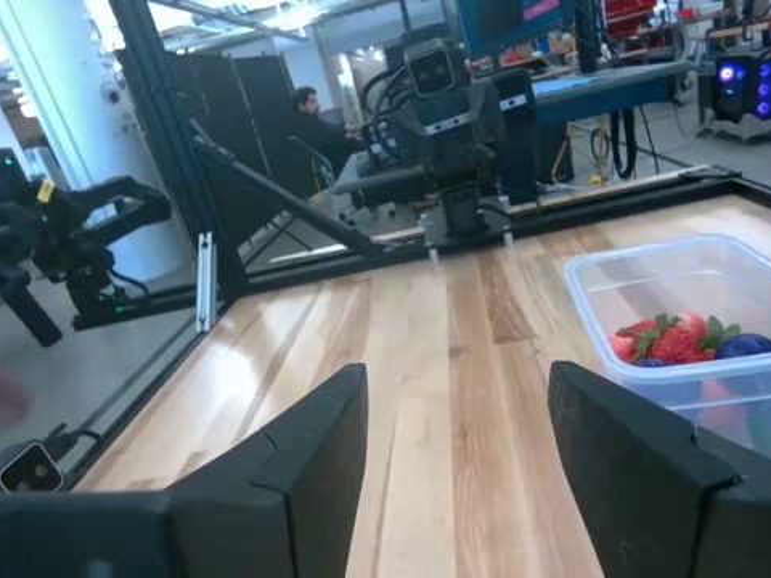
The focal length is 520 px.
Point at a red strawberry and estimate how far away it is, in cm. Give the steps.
Pixel: (677, 345)
Endpoints: (652, 344), (697, 344)
Span in the image = 697 - 652 = 45 px
Actual span ~ 2.8 cm
Distance from the camera = focal length * actual span / span in the image = 520 * 2.8 / 45 = 32.4 cm
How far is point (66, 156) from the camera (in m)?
3.662
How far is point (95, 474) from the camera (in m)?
0.443
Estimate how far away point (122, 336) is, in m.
0.768
